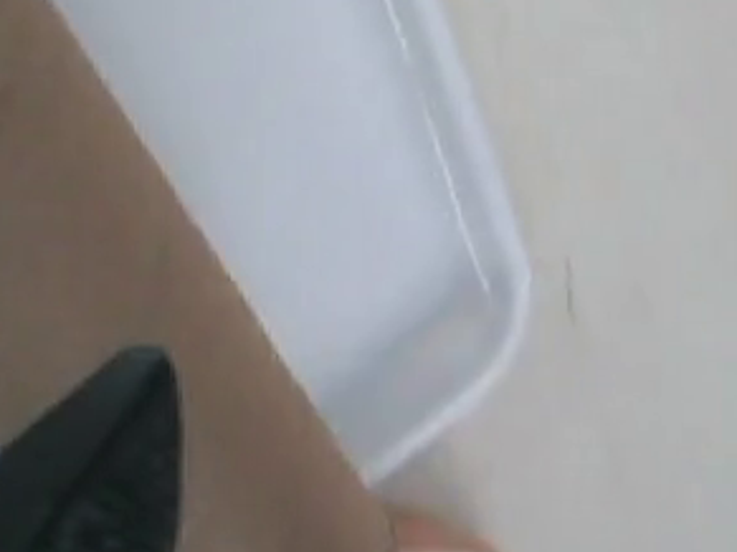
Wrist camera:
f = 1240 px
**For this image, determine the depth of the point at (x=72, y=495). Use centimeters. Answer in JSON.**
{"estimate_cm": 9.3}

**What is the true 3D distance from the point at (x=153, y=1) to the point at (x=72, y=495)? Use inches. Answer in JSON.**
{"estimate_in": 7.4}

